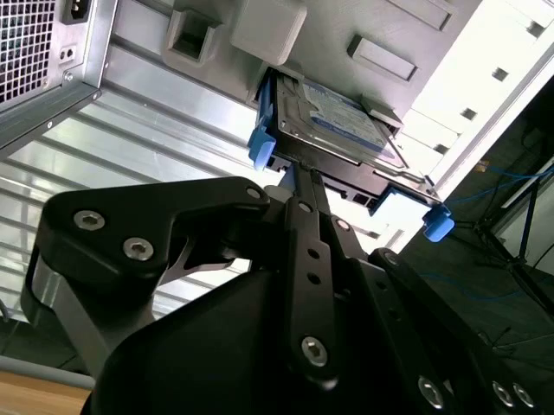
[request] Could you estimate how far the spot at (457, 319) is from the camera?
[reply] 10.2 centimeters
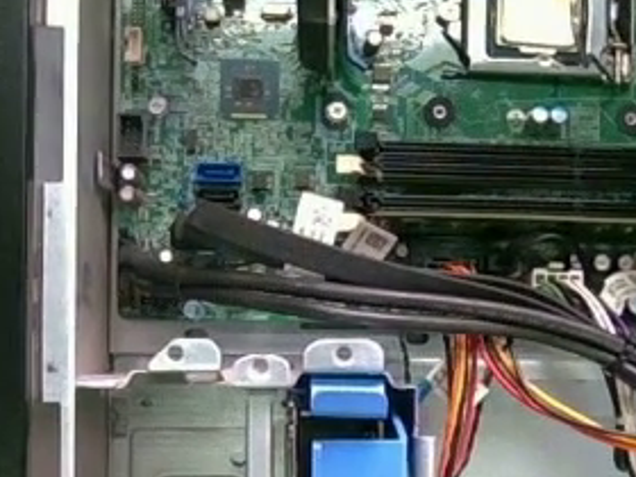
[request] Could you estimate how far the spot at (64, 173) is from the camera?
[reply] 19.0 centimeters
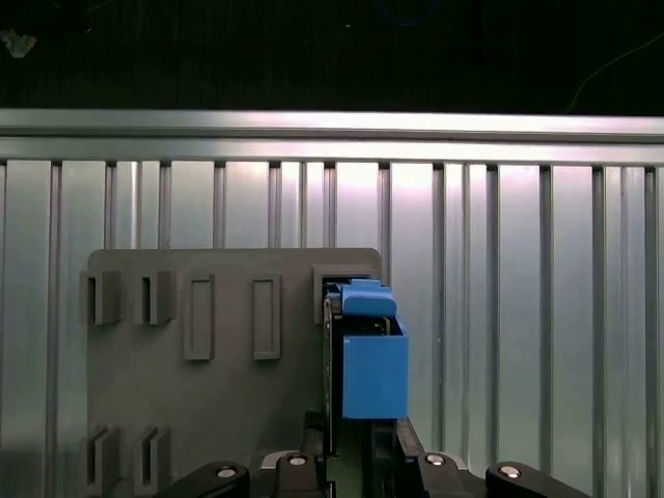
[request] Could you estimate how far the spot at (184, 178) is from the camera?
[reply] 29.5 centimeters
